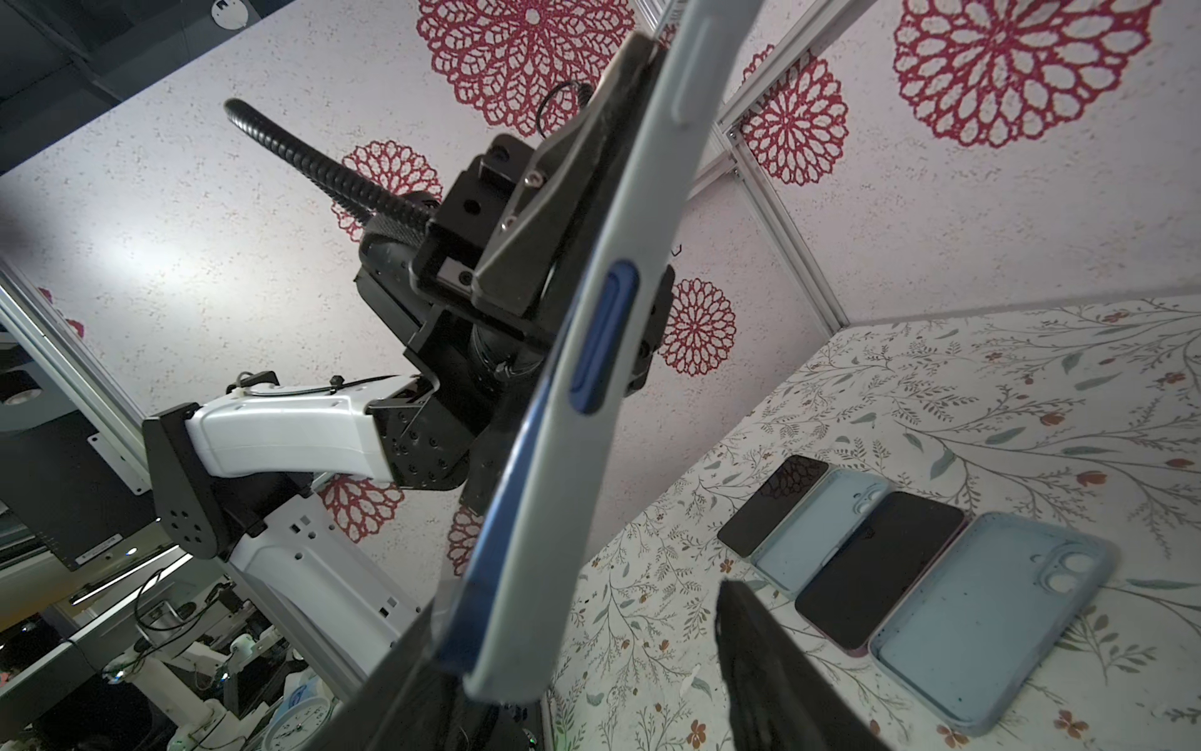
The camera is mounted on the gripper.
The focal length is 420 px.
<question>Check the length of the phone case seen at column 969, row 634. No need to be exact. Don't use digits.</question>
<answer>Fifteen centimetres</answer>
<question>how far away is the phone case seen at column 969, row 634 from the camera in this shot
No need to be exact. Don't use digits.</question>
<answer>Twenty-eight centimetres</answer>
